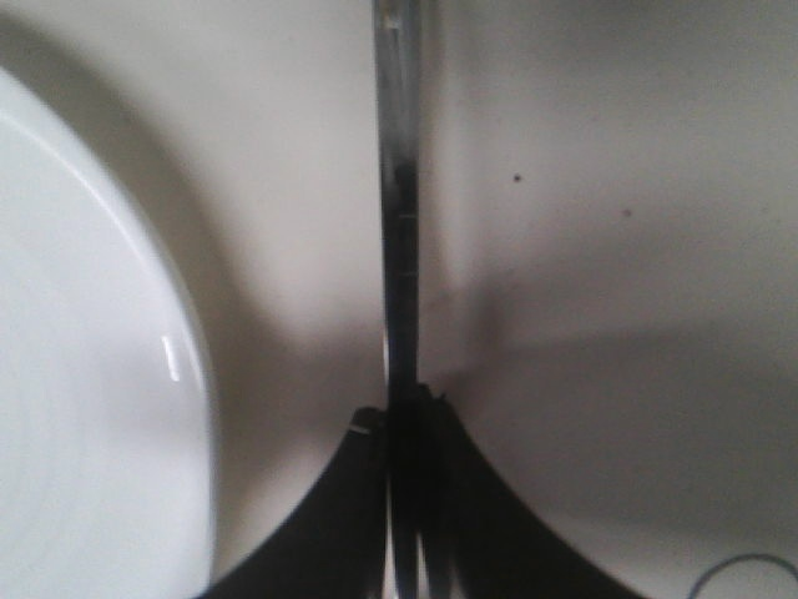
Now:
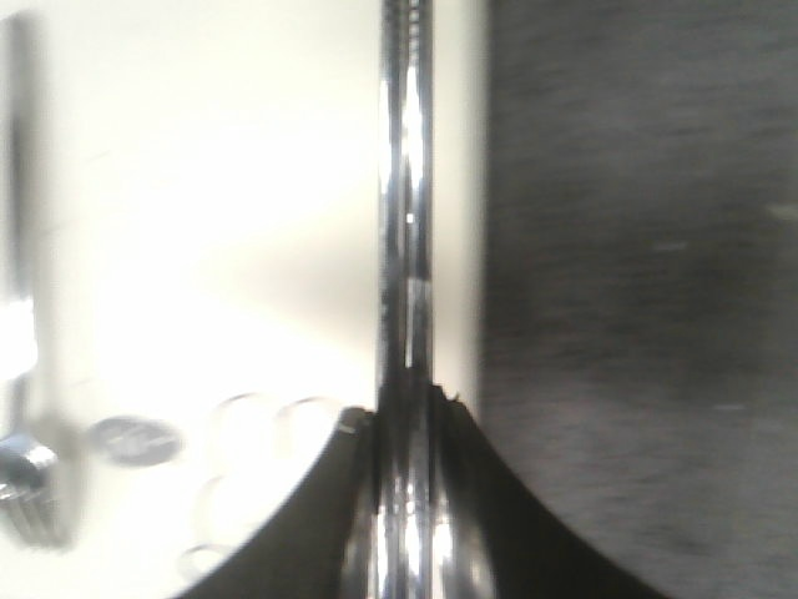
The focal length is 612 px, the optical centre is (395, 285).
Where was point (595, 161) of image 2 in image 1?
out of view
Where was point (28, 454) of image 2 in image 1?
out of view
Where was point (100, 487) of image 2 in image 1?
out of view
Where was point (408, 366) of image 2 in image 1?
moved
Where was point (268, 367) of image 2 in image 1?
out of view
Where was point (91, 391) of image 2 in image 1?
hidden
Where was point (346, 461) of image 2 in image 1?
on the gripper
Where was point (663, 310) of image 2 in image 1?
out of view
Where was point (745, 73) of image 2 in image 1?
out of view
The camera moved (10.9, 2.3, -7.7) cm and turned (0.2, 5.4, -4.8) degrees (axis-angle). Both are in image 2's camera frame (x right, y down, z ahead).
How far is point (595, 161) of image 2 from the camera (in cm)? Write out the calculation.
Same point in image 1: out of view, so can't triangulate
Depth by eye ≈ 19.4 cm
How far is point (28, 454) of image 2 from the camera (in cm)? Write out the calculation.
Same point in image 1: out of view, so can't triangulate
Depth by eye ≈ 21.6 cm
